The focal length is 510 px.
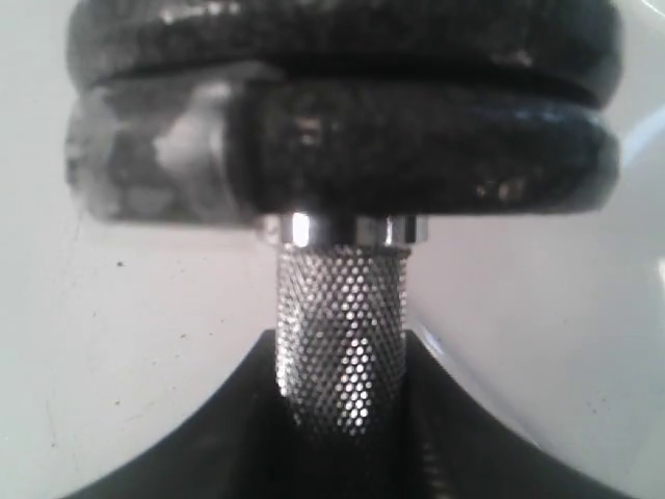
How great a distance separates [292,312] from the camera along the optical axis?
0.280ft

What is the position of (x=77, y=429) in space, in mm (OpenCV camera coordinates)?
(-85, 68, 174)

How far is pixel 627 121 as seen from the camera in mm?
283

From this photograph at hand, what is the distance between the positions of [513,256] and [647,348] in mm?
68

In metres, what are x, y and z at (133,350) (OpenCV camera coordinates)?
(-0.072, 0.045, 0.188)

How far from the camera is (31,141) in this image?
218mm

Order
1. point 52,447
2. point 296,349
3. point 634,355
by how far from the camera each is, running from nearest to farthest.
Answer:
point 296,349 → point 52,447 → point 634,355

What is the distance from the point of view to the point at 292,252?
0.272 ft

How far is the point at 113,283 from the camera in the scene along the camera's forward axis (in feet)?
0.650

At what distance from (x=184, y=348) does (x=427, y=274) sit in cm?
10.5

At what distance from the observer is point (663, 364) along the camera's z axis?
0.223 metres

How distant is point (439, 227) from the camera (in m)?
0.236

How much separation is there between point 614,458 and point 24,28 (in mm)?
318

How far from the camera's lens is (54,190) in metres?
0.210

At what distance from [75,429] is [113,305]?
4.4 cm

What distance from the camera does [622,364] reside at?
0.220 m

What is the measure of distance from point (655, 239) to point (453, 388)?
217mm

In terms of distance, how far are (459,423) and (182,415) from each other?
13.3 centimetres

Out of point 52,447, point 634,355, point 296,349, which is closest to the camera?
point 296,349

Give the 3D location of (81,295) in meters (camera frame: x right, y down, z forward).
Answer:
(-0.093, 0.026, 0.194)

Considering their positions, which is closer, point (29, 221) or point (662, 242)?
point (29, 221)

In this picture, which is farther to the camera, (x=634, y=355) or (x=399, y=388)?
(x=634, y=355)

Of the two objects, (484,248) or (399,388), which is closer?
(399,388)
